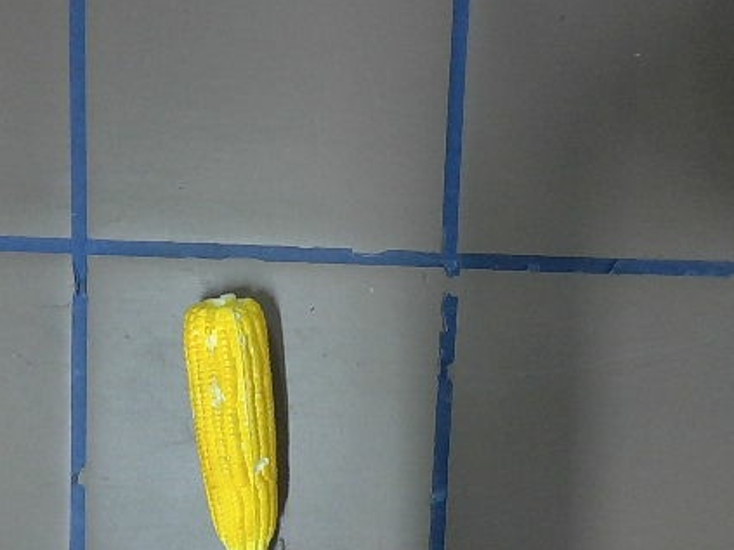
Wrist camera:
Question: Please determine how far apart the spot at column 347, row 545 and the spot at column 715, row 78 are. In meters, please. Reply in plain English.
Answer: Around 0.380 meters, point to point.

Question: What is the distance between the camera and the spot at column 347, row 545? In meters, please. Reply in plain English.
Answer: Its depth is about 0.535 meters.

Question: Guess how far the spot at column 198, row 25 is from the lens. In meters, please. Reply in plain English.
Answer: Close to 0.505 meters.

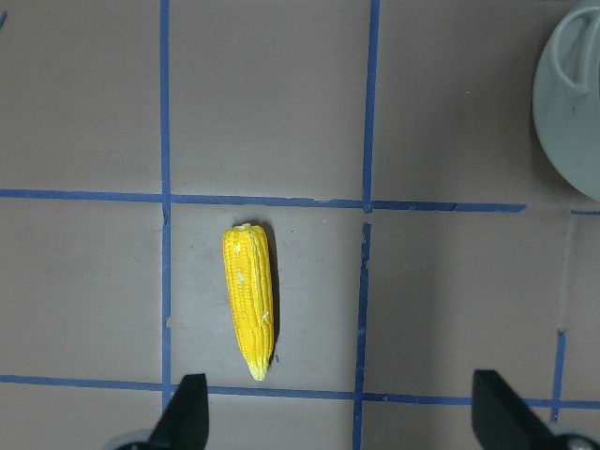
Question: Please determine how far apart the spot at column 468, row 263 and the spot at column 471, row 395 are. In meters, please. Reply in plain English.
Answer: Around 0.165 meters, point to point.

Question: What is the distance between the camera and the spot at column 198, row 225? In meters, please. Reply in plain English.
Answer: Its depth is about 0.525 meters.

Question: Guess how far the spot at column 452, row 289 is from the lens. In meters, please. Reply in plain English.
Answer: Close to 0.521 meters.

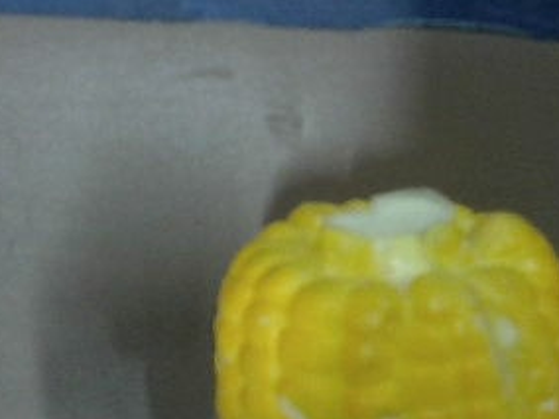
Question: Please determine how far apart the spot at column 121, row 376 and the spot at column 361, row 347 are. In meters, please. Reply in plain English.
Answer: Around 0.063 meters, point to point.

Question: What is the distance between the camera and the spot at column 89, row 364? In meters, please. Reply in plain English.
Answer: Its depth is about 0.162 meters.

Question: Guess how far the spot at column 461, row 38 is from the lens. In meters, please. Reply in plain English.
Answer: Close to 0.143 meters.

